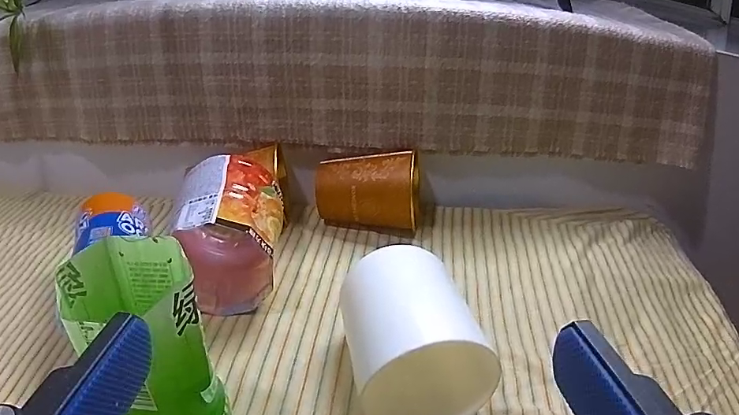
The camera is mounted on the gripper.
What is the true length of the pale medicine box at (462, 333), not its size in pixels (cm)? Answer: Pale medicine box not visible.
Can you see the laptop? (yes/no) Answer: No.
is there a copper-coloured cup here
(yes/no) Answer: Yes.
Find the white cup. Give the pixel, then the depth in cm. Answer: (415, 341), 21.3cm
